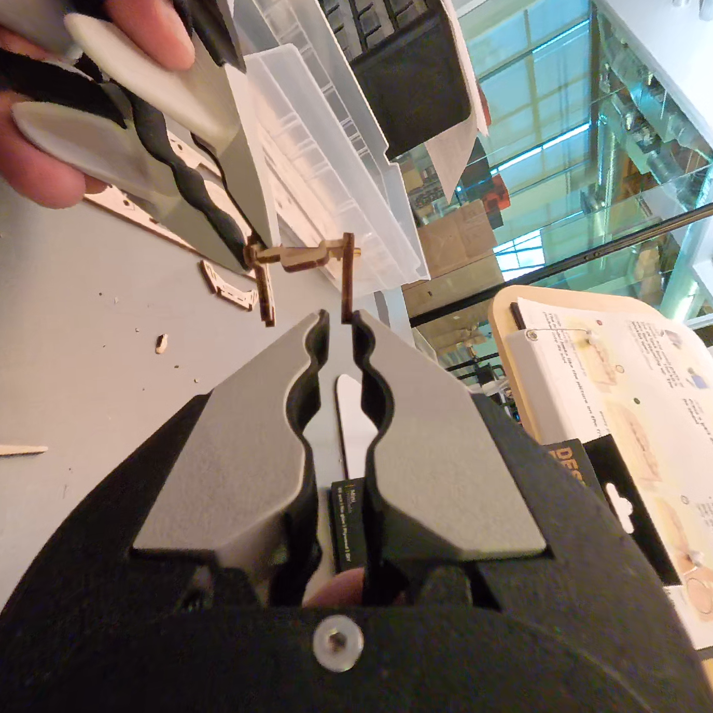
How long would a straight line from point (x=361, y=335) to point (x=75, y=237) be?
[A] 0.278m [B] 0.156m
B

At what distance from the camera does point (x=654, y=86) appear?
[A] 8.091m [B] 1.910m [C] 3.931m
C

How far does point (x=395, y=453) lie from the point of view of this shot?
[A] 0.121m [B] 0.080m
B

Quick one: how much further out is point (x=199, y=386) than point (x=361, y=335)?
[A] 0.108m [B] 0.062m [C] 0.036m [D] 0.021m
A

